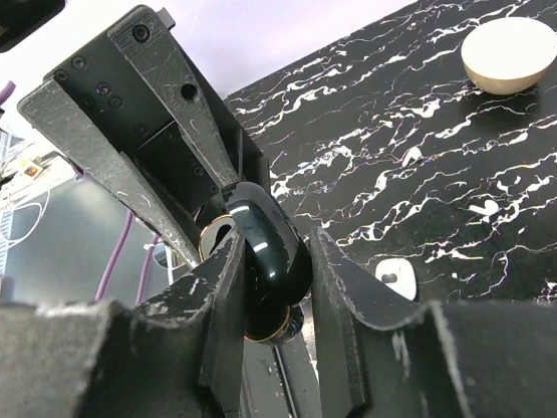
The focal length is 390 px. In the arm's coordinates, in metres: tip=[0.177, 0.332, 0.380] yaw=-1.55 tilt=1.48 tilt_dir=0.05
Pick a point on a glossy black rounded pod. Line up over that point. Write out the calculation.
Glossy black rounded pod: at (281, 252)
Going straight down, the gripper lands at: (391, 374)
Offset right in the image ≈ 0.007 m (measured parallel to the ground, though from here the point appears left of the landing spot)
Offset up in the image ≈ -0.015 m (measured parallel to the ground, though from here the point appears above the landing spot)
Image right, in the arm's axes = (cos(yaw), sin(yaw)) = (cos(-1.55), sin(-1.55)) = (0.021, -1.000)
Image up, in the arm's axes = (-sin(yaw), cos(yaw)) = (1.000, 0.021)
Move = offset right * image right + offset up * image up = 0.007 * (0.021, -1.000) + (-0.015) * (1.000, 0.021) = (-0.015, -0.007) m
Target = tip + move = (0.177, 0.332) + (-0.015, -0.007) = (0.162, 0.325) m
Length of the move = sqrt((-0.015)^2 + (-0.007)^2) = 0.017 m
Lined up before the move (within 0.02 m)? 0.017 < 0.02, so yes
